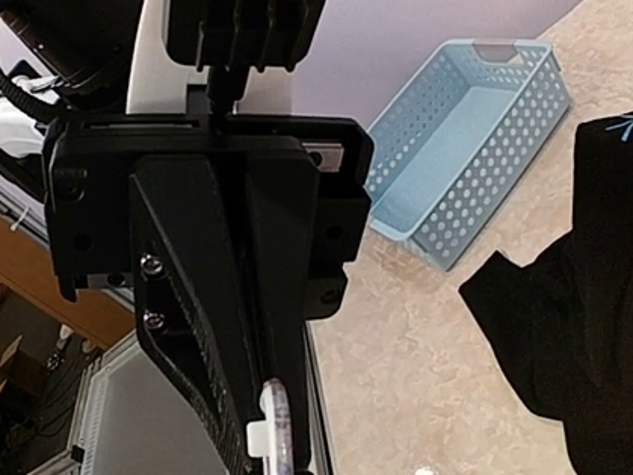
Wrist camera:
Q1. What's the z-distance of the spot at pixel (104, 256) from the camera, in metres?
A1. 0.14 metres.

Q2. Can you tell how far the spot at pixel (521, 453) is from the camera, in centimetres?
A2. 37 centimetres.

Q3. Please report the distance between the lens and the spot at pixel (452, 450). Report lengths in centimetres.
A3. 42 centimetres.

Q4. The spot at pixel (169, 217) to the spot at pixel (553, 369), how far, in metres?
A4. 0.37 metres.

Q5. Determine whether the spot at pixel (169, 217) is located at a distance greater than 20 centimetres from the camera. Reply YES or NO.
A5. NO.

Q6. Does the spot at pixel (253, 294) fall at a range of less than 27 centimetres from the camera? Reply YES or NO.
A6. YES.

